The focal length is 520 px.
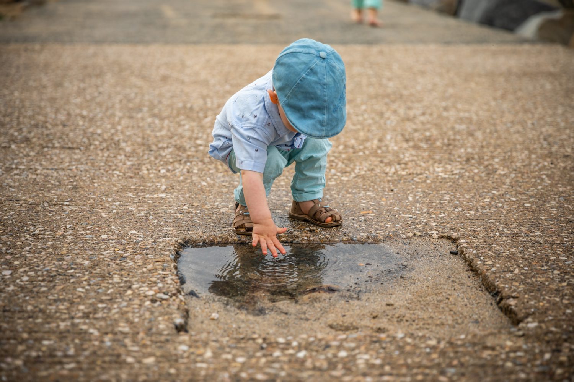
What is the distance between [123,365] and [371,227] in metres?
1.42

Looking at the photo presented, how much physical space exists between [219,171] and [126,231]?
3.13 feet

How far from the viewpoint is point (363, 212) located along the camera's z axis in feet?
9.27

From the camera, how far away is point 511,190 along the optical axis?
307 centimetres

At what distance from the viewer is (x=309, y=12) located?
9.60 meters

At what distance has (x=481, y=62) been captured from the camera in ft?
19.7

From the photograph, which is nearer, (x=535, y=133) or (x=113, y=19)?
(x=535, y=133)

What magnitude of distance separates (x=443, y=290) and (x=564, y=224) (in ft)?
3.08

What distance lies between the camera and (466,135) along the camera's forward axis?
398 cm

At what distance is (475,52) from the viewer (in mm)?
6508

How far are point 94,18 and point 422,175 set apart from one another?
7.17 m

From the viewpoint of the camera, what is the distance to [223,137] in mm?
2480

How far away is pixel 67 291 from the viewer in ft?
6.67

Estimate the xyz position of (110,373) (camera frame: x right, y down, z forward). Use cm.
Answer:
(-56, 58, 165)

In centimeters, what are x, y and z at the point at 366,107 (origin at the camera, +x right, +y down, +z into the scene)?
(70, -75, 464)

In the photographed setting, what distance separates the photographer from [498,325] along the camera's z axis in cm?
191

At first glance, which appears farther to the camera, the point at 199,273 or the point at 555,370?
the point at 199,273

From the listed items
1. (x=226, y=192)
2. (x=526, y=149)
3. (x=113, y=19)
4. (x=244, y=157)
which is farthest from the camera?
(x=113, y=19)

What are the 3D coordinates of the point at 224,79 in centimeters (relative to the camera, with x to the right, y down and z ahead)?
(-64, -114, 529)

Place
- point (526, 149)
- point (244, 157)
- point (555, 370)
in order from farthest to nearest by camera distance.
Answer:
point (526, 149) > point (244, 157) > point (555, 370)

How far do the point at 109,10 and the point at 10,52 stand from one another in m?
3.85

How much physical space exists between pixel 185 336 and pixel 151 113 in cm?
289

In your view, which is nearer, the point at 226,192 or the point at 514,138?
the point at 226,192
